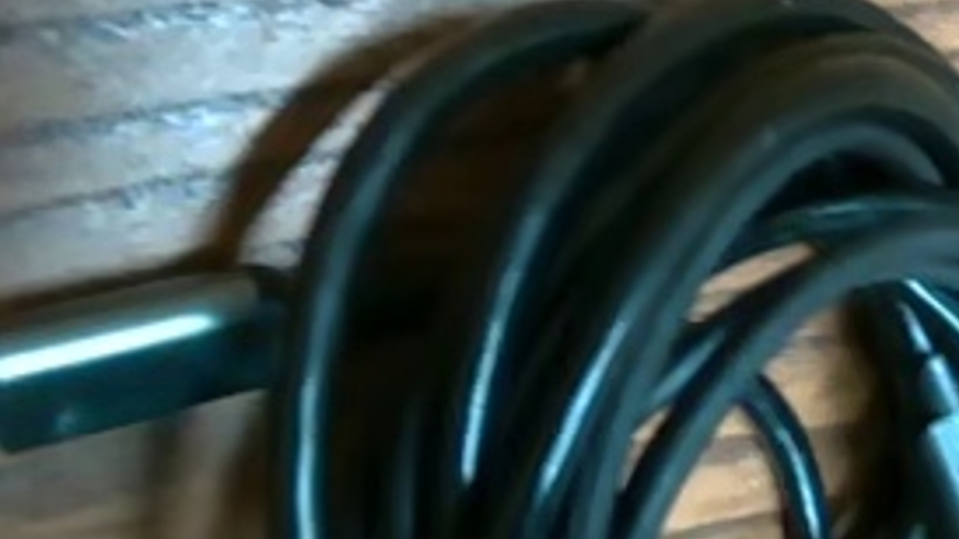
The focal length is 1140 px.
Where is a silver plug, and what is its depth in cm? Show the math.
Location: (75, 362)
Opposite edges: (65, 304), (97, 433)
Apparent size = sqrt((97 - 65)**2 + (433 - 304)**2) = 133 px
Actual size ~ 1.1 cm
Depth = focal length * actual size / apparent size = 1140 * 1.1 / 133 = 9.4 cm
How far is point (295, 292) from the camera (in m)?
0.095
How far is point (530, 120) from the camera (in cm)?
10.5
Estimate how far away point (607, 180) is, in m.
0.096
